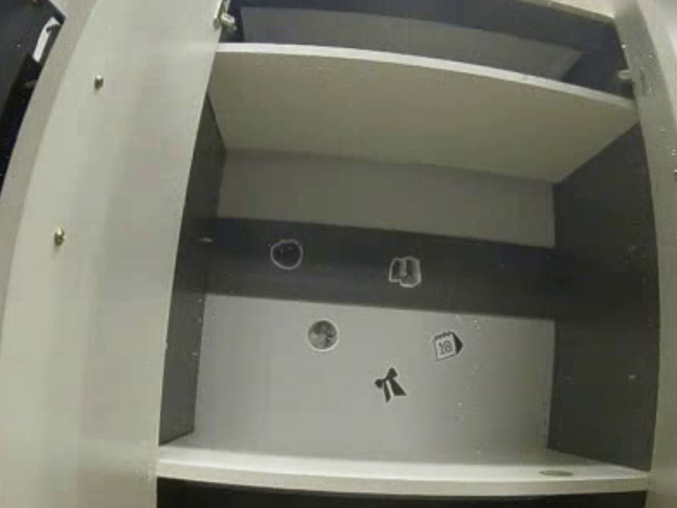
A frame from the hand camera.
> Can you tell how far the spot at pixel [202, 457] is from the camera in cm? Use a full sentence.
The range from the camera to the spot at pixel [202, 457] is 43.4 centimetres.
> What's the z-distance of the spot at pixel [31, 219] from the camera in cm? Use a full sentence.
The distance between the lens and the spot at pixel [31, 219] is 21.0 centimetres.
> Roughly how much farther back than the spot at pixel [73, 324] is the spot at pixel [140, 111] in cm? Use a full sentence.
Compared with the spot at pixel [73, 324], the spot at pixel [140, 111] is farther from the lens by 8.8 centimetres.
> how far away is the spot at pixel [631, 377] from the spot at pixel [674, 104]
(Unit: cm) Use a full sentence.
Measured in 3D, the distance from the spot at pixel [674, 104] to the spot at pixel [631, 377] is 31.7 centimetres.
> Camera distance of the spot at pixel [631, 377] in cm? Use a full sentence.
In camera coordinates, the spot at pixel [631, 377] has a depth of 49.4 centimetres.
